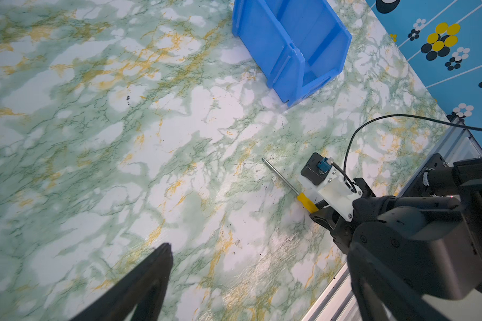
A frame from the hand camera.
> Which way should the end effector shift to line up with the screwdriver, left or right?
right
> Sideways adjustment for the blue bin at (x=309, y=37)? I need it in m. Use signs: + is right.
+0.126
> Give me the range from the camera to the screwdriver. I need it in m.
0.342
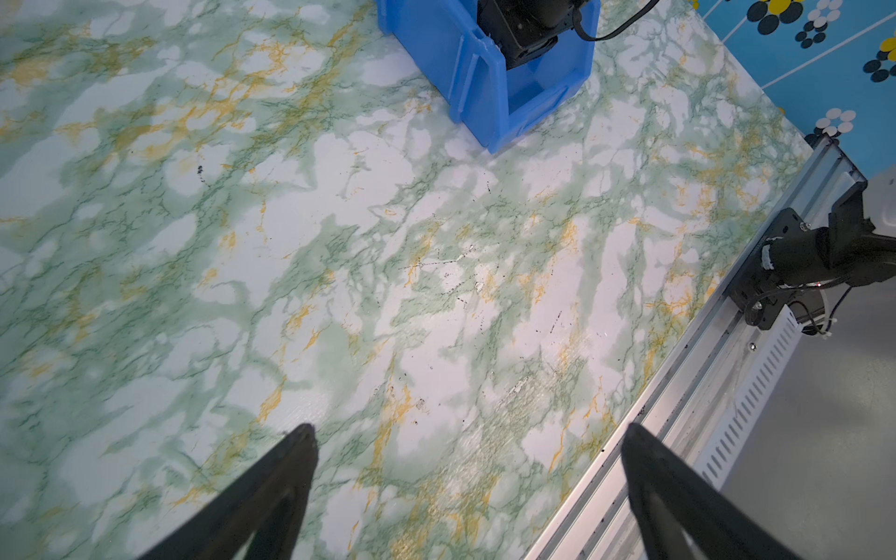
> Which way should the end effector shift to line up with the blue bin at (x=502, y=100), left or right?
right
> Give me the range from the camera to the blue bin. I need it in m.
0.302
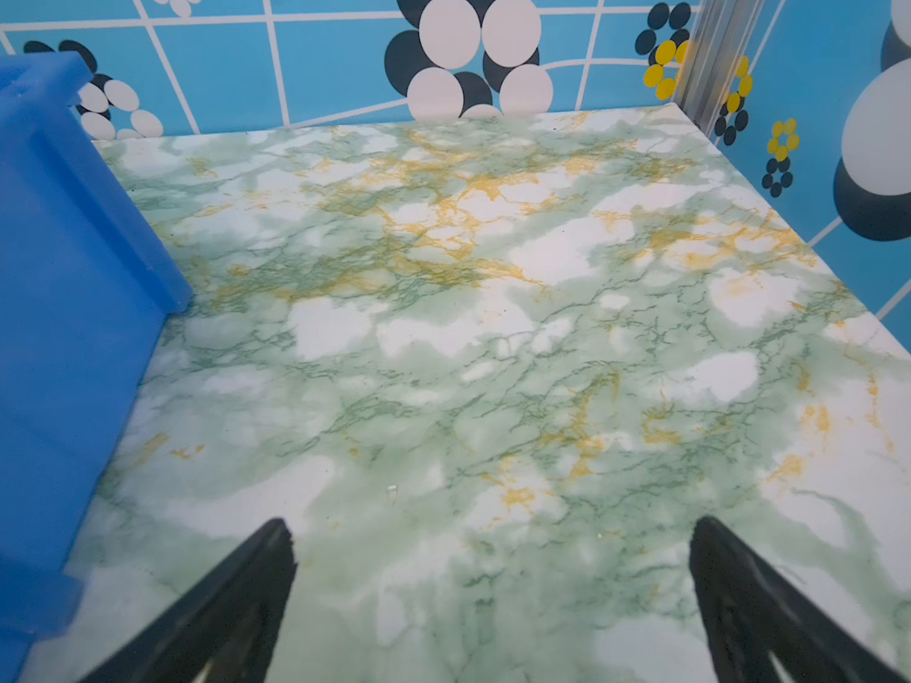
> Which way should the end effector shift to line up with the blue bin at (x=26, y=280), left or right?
left
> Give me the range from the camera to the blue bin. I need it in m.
0.145
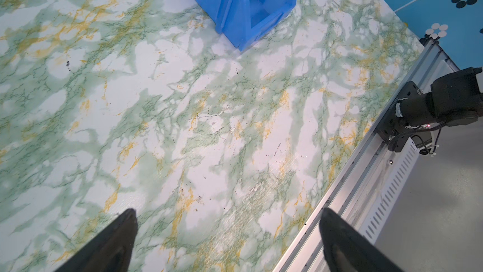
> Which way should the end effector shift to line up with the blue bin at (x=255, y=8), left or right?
right
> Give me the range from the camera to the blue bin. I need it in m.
0.423
